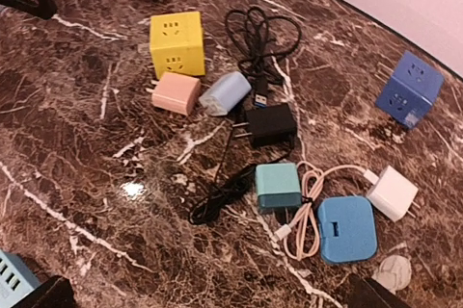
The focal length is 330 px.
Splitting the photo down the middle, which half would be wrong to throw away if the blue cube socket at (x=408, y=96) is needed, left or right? right
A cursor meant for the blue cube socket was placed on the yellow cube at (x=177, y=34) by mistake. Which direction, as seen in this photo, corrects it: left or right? right
